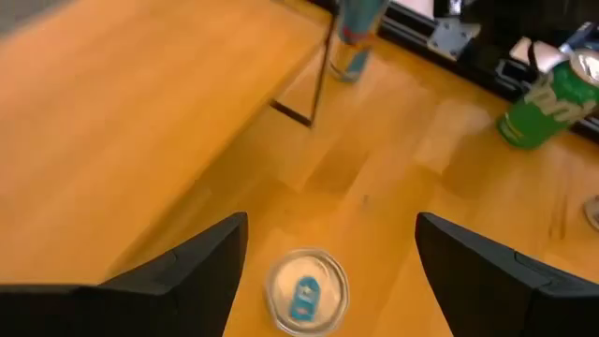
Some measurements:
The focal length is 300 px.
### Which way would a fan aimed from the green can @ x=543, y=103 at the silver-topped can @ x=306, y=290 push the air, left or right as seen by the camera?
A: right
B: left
B: left

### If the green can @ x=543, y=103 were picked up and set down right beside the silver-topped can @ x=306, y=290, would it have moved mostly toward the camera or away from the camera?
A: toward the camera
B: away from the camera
A: toward the camera

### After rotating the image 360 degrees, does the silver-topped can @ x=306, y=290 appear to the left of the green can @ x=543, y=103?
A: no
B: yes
B: yes

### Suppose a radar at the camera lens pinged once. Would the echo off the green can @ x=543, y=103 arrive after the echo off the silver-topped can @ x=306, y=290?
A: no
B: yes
B: yes

